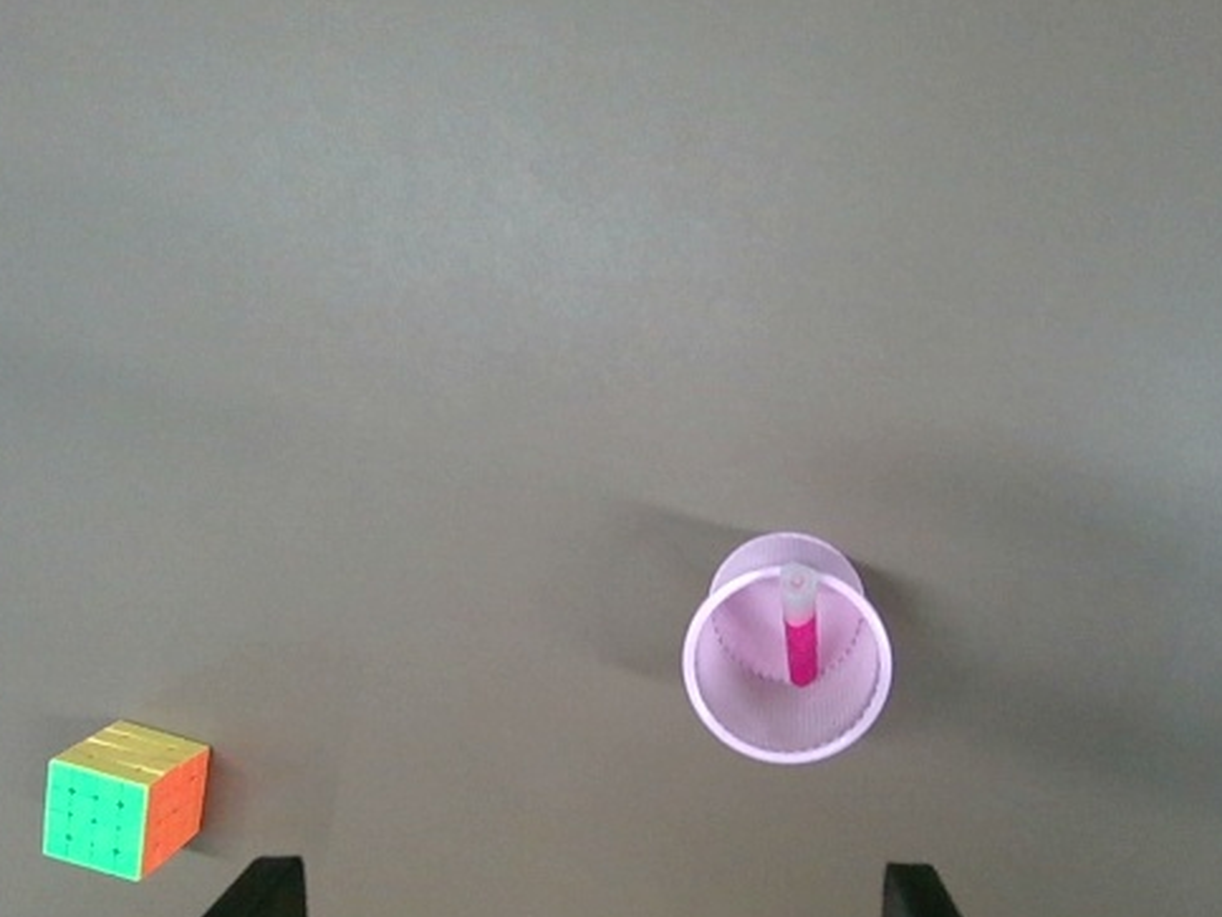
Planning a pinch grasp on the coloured cube: how wide is it? [centimetres] Leave out the unit.

8.4

Give me the depth of the coloured cube. [centimetres] Leave out the unit.

52.5

How far back from the lens is the pink marker? [centimetres] Leave out the unit.

41.0

